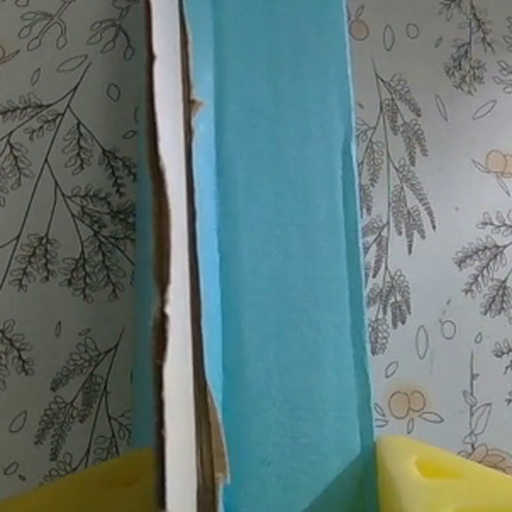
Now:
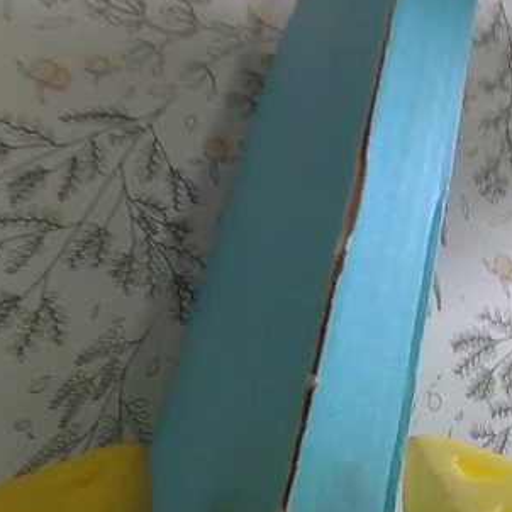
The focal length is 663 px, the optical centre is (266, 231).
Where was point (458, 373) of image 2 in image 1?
[469, 292]
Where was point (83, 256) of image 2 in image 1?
[31, 273]
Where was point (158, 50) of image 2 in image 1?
[57, 18]
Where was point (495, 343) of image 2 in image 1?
[503, 249]
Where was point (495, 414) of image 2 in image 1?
out of view
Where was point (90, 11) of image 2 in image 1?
out of view
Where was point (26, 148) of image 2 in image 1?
out of view
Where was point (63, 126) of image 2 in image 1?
out of view
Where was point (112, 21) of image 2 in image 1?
out of view
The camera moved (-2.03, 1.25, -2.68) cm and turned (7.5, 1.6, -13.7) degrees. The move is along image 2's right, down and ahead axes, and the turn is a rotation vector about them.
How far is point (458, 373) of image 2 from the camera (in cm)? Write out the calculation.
Match in image 1: (469, 292)
Lens distortion: small
Without the rotation = (469, 292) rotated by (-7.5, -1.6, 13.7) degrees = (423, 425)
Parallax in y = 425 - 373 = 52 px
Pixels from centre = 425 - 231 = 194 px
Depth = (focal length · move down - pixels from centre · move ahead) / parallax = (663 · 1.25 - 194 · (-2.68)) / 52 = (828.75 - (-519.92)) / 52 = 1348.67 / 52 = 25.9 cm
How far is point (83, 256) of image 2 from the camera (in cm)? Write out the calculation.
Match in image 1: (31, 273)
Lens distortion: small
Without the rotation = (31, 273) rotated by (-7.5, -1.6, 13.7) degrees = (-7, 301)
Parallax in x = -7 - 83 = -90 px
Pixels from centre = -7 - 266 = -273 px
Depth = (focal length · move right - pixels from centre · move ahead) / parallax = (663 · (-2.03) - (-273) · (-2.68)) / (-90) = (-1345.89 - 731.64) / (-90) = -2077.53 / (-90) = 23.1 cm
